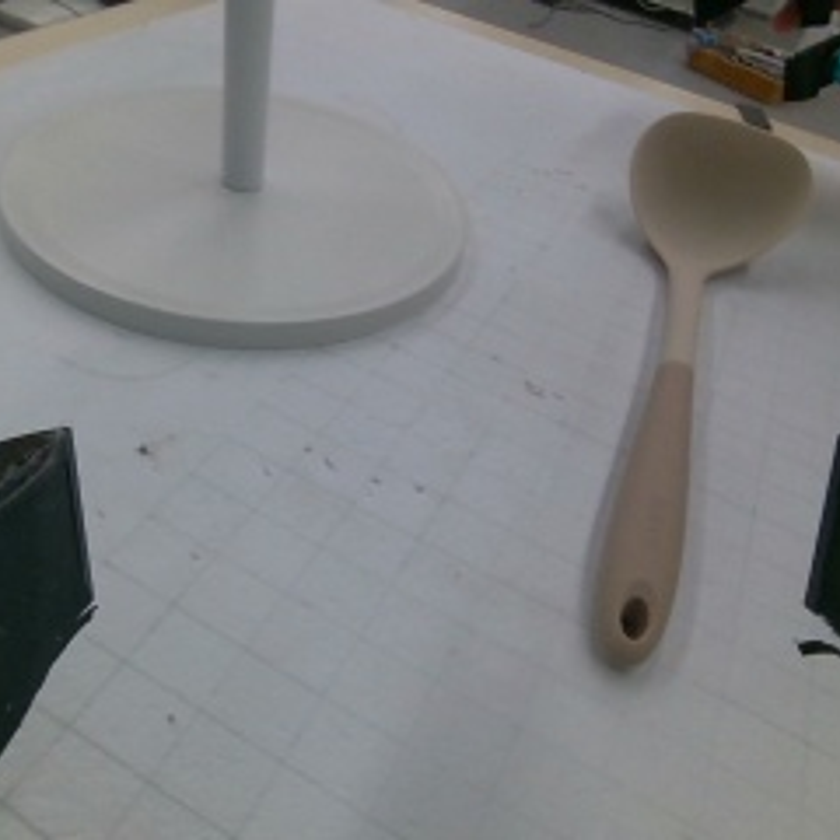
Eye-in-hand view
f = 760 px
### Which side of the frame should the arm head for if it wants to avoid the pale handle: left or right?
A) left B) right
A

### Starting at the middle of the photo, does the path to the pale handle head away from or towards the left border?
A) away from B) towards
A

